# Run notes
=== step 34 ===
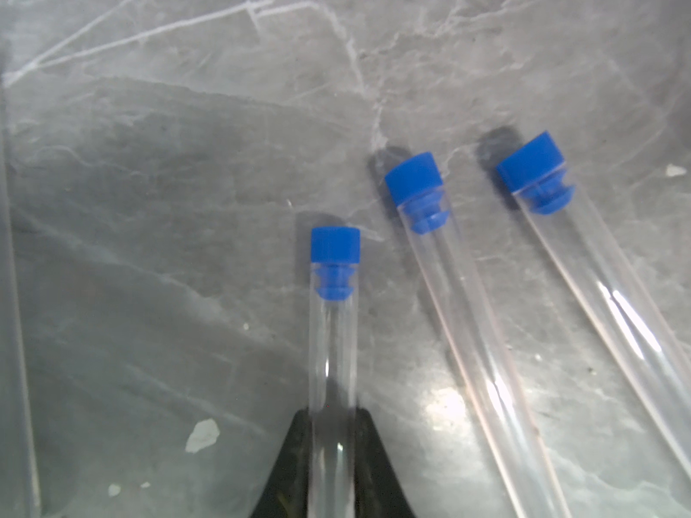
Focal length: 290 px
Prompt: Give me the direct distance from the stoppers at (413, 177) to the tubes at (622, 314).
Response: 7.8 centimeters.

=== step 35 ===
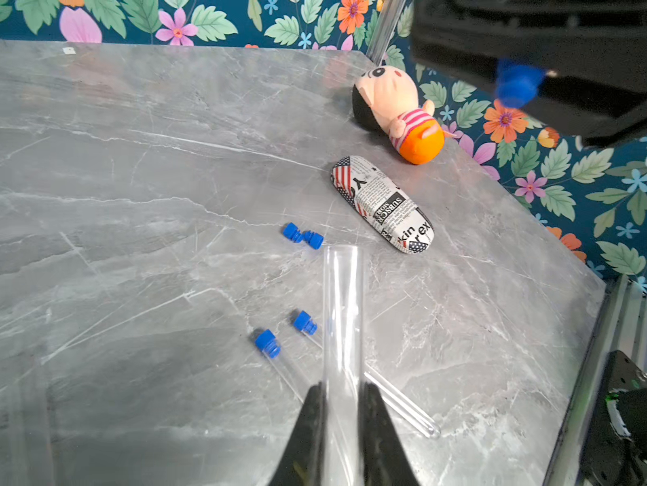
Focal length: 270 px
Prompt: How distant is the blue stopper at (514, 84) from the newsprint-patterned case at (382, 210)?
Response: 24.6 centimeters.

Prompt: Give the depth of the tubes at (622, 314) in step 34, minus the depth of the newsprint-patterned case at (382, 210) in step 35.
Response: -24.7 centimeters.

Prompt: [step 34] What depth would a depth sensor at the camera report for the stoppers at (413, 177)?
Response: 8.2 centimeters.

